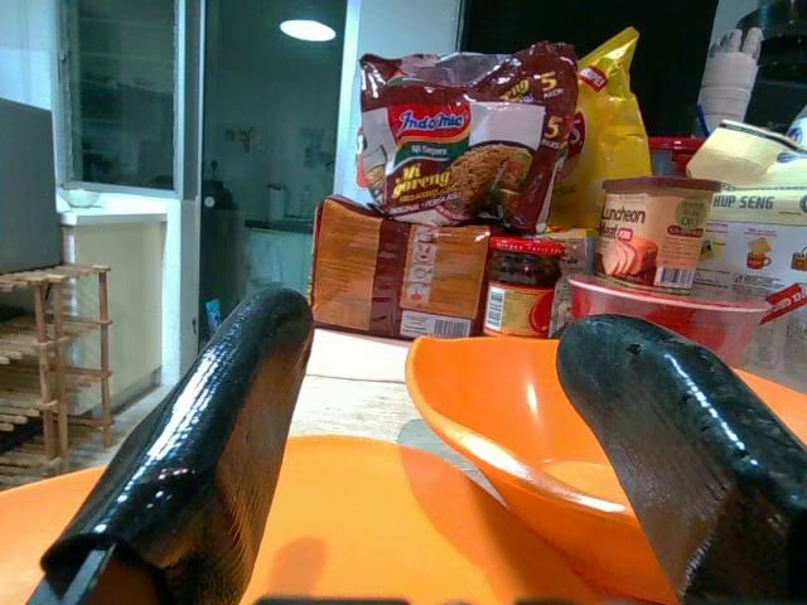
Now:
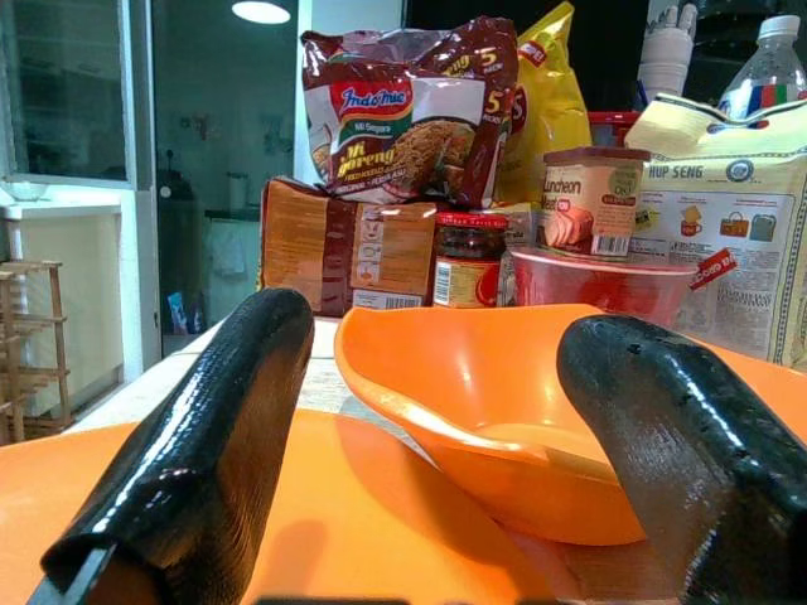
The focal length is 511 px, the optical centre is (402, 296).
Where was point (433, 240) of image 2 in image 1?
[485, 264]
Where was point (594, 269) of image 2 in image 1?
[658, 302]
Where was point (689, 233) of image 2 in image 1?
[755, 266]
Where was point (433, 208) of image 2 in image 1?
[486, 231]
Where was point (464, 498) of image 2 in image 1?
[542, 545]
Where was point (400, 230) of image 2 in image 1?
[452, 252]
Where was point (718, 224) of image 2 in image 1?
[789, 258]
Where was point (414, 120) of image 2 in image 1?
[471, 143]
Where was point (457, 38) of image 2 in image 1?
[516, 63]
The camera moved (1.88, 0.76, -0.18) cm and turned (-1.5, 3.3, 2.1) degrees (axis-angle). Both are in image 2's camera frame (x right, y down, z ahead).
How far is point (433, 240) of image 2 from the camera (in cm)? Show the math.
Same point in image 1: (485, 264)
Lens distortion: small
Corrected for the turn = (485, 264) rotated by (1.5, -3.3, -2.1) degrees = (454, 248)
Disparity in x = 454 - 433 = 21 px
Pixels from centre = 454 - 402 = 52 px
Depth = (focal length * move right - pixels from centre * move ahead) / disparity = (511 * 1.88 - 52 * (-0.18)) / 21 = (960.68 - (-9.36)) / 21 = 970.04 / 21 = 46.2 cm
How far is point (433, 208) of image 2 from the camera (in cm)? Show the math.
Same point in image 1: (486, 231)
Lens distortion: small
Corrected for the turn = (486, 231) rotated by (1.5, -3.3, -2.1) degrees = (454, 215)
Disparity in x = 454 - 433 = 21 px
Pixels from centre = 454 - 402 = 52 px
Depth = (focal length * move right - pixels from centre * move ahead) / disparity = (511 * 1.88 - 52 * (-0.18)) / 21 = (960.68 - (-9.36)) / 21 = 970.04 / 21 = 46.2 cm
